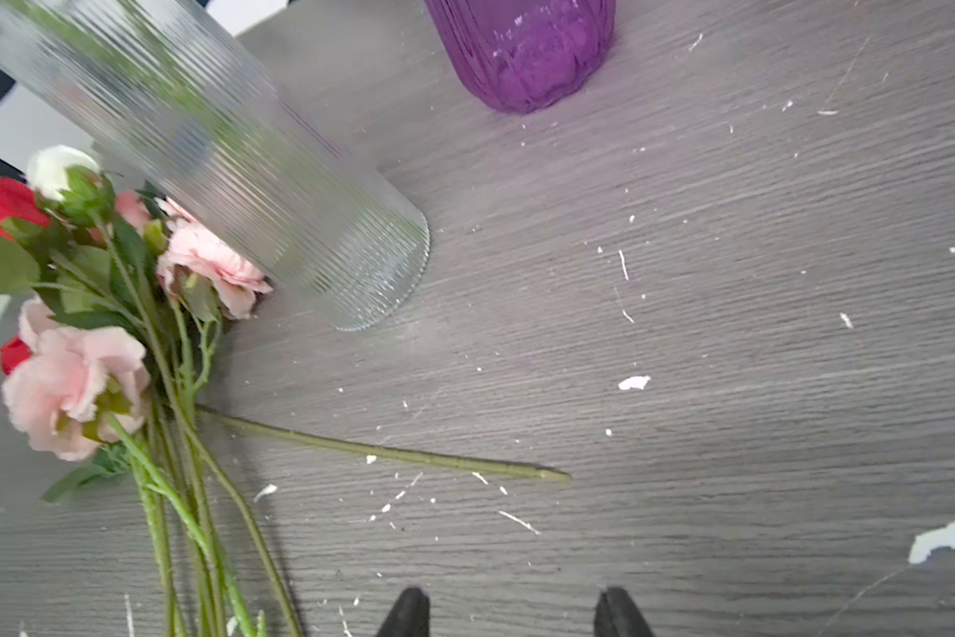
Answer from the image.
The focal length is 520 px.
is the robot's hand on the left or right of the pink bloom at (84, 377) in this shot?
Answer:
right
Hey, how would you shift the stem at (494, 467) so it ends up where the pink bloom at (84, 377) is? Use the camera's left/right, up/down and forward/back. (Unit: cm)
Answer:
24.2 left, 3.0 up, 6.9 forward
